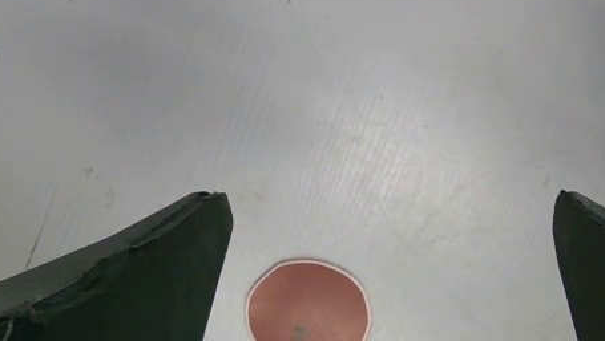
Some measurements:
**Question:** Determine whether the point at (351, 7) is located at a distance greater than 30 cm from the camera. (yes/no)
**Answer:** yes

**Question:** distance from the point at (351, 7) to the point at (313, 258) (centimetres)? Tell me briefly.
**Answer:** About 17.3 cm apart.

**Question:** Does the gap between the lens and the point at (17, 98) exceed 21 cm? (yes/no)
**Answer:** yes

**Question:** distance from camera to the point at (472, 202) (centimetres)? Tell me briefly.
**Answer:** I'd say 40.9 cm.

**Question:** Compute the depth of the point at (428, 117) in camera coordinates. In centimetres, please. Tell me briefly.
**Answer:** Somewhere near 39.6 cm.

**Question:** how far is the point at (16, 139) from the point at (35, 181) in real life
In centimetres, please. Tell me briefly.
**Answer:** I'd say 2.7 cm.

**Question:** what depth is the point at (313, 258) at
In centimetres, please. Tell me briefly.
**Answer:** It's 40.6 cm away.

